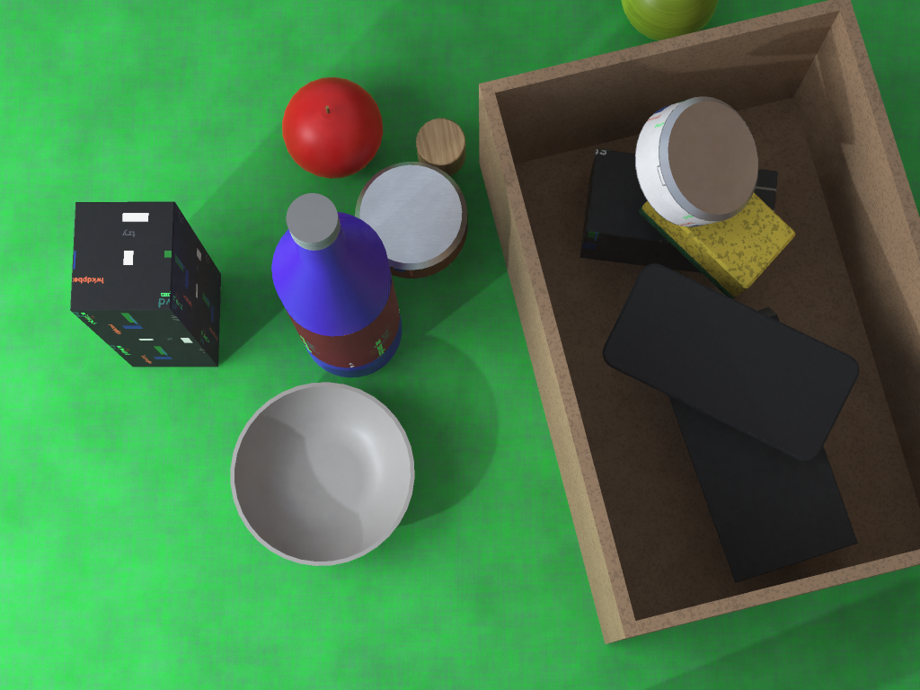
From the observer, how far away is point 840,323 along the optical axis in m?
1.224

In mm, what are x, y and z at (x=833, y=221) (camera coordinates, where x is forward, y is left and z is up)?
(1237, -286, 95)

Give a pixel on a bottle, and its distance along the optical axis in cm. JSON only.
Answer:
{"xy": [337, 287], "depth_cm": 101.2}

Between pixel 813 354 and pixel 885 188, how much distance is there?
0.409 feet

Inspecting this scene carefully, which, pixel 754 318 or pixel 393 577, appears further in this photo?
pixel 393 577

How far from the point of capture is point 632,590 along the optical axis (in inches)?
46.68

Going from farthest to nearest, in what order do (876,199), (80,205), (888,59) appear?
(888,59) → (876,199) → (80,205)

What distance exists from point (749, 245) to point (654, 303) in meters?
0.084

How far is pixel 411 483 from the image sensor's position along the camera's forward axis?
3.835 feet

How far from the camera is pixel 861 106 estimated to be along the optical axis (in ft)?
3.622

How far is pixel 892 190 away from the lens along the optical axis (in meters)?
1.082

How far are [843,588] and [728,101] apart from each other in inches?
14.80

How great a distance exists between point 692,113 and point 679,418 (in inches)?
8.16

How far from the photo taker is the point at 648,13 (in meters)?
1.224

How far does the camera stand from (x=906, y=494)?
1197 millimetres

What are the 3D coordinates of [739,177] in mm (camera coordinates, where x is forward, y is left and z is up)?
(1094, -190, 113)

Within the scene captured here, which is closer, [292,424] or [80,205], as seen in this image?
[80,205]

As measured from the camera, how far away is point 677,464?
120.4 cm

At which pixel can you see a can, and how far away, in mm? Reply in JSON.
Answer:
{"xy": [696, 162], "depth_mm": 1076}
